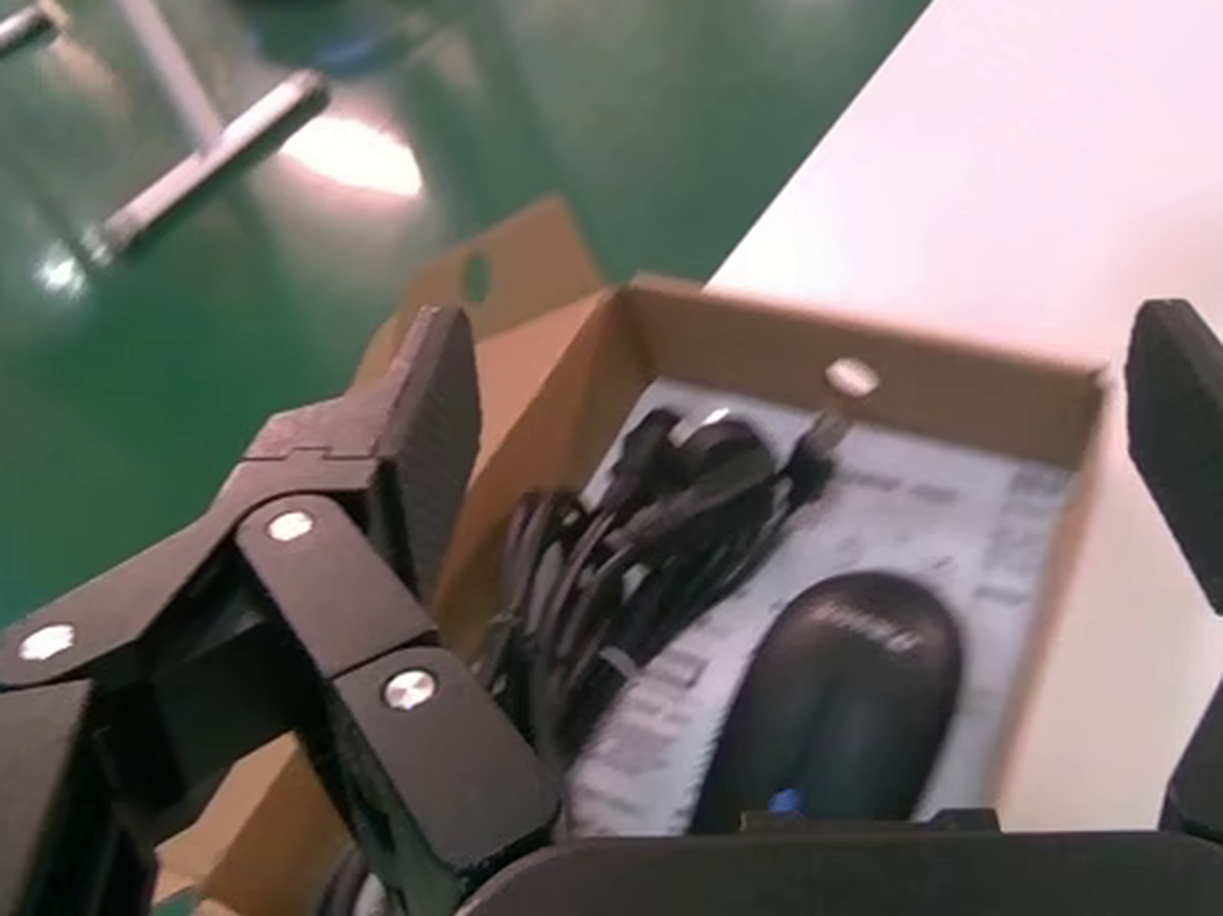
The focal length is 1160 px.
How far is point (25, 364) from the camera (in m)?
1.699
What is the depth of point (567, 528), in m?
0.374
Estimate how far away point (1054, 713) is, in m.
0.330
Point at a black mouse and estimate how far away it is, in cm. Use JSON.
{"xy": [837, 718], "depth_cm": 30.4}
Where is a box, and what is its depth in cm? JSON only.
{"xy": [581, 340], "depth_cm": 41.4}
